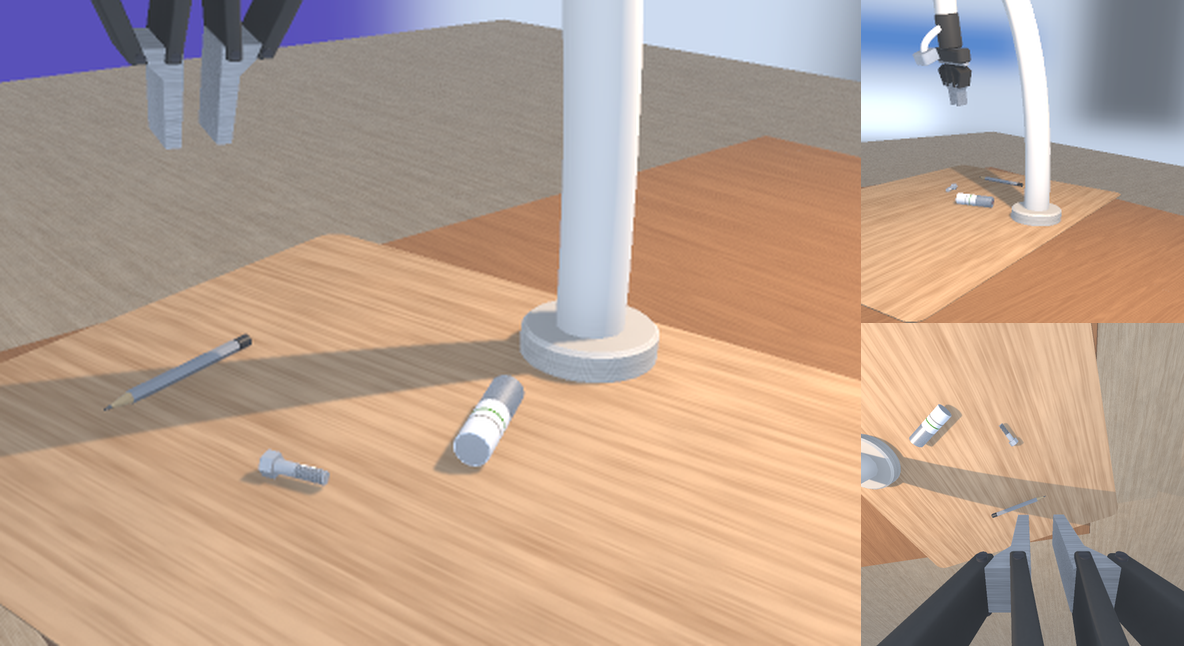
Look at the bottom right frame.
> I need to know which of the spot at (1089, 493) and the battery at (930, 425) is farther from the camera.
the spot at (1089, 493)
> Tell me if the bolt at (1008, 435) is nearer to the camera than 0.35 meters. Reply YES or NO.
YES
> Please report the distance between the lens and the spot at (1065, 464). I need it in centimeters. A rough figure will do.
28 centimeters
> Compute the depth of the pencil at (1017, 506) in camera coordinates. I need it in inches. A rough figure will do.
12 inches
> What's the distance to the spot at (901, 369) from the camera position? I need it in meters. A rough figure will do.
0.21 meters
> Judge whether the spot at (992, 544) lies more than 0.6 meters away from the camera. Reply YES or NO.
NO
